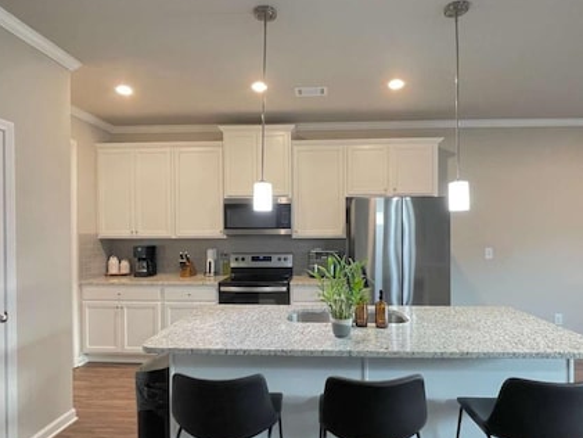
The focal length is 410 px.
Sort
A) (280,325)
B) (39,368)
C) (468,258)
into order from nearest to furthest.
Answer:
(280,325) → (39,368) → (468,258)

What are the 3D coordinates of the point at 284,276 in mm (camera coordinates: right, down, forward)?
(-70, 624, 4385)

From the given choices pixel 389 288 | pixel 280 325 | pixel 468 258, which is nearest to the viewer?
pixel 280 325

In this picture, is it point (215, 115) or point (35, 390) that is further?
point (215, 115)

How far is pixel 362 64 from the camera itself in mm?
2968

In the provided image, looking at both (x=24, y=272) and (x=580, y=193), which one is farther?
(x=580, y=193)

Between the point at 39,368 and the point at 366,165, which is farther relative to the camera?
the point at 366,165

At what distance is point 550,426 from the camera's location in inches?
59.6

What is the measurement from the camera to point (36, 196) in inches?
104

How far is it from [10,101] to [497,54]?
3.08 metres

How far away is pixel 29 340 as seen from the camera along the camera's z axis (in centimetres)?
254

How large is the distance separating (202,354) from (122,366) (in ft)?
8.79

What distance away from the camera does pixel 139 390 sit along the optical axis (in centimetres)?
229

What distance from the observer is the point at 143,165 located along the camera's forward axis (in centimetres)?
443

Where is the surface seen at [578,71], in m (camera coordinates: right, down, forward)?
(2.15, -1.10, 3.06)

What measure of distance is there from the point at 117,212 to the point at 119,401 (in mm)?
1987

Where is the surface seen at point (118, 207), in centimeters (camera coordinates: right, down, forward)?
(-185, -12, 444)

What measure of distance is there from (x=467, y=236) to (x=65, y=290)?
3.84 metres

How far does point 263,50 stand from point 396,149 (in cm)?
199

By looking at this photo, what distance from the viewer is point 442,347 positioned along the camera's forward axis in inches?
69.6

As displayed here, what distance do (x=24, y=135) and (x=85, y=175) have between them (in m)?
1.81

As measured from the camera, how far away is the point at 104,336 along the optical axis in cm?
408

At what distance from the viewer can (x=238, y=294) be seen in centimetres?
395
